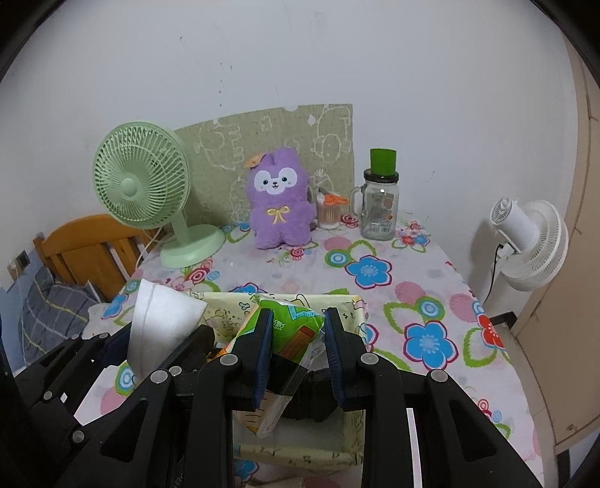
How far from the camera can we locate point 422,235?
18.32 inches

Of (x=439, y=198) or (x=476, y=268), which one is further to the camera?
(x=476, y=268)

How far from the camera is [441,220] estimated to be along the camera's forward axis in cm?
58.3

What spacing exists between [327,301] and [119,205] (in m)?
0.397

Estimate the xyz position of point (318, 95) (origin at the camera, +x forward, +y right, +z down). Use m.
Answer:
(0.421, 0.045, -0.359)

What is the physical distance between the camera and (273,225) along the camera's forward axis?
1.478 ft

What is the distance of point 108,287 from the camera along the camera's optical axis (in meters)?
0.715

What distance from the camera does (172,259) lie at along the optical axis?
18.19 inches

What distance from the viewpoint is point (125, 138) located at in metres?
0.265

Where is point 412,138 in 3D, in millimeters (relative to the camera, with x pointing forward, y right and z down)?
(463, 279, -290)

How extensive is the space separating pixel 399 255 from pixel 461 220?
0.367 metres

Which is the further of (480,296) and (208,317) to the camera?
(480,296)

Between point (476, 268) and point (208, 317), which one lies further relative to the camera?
point (476, 268)

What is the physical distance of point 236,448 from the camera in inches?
4.18

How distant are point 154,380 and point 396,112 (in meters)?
0.602

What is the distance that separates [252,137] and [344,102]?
0.228m

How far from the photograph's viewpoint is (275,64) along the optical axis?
1.236 ft
